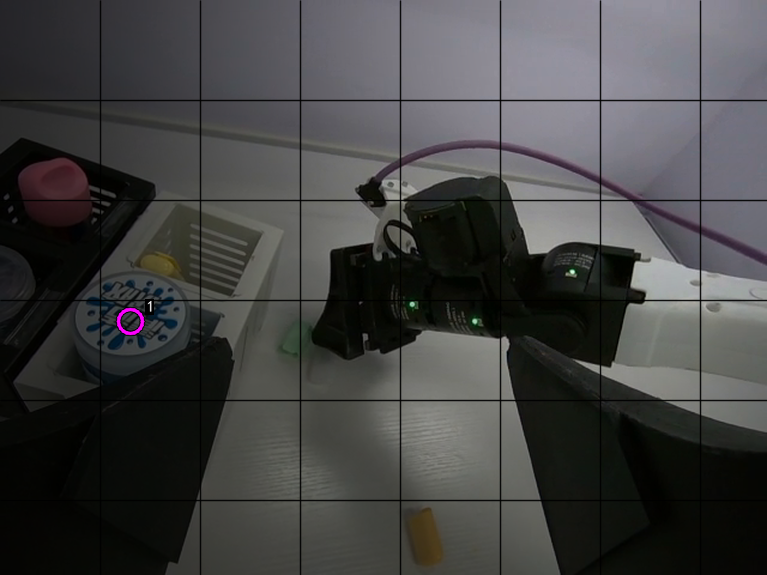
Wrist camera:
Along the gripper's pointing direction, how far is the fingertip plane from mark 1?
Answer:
7.7 centimeters.
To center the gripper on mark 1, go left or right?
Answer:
Left.
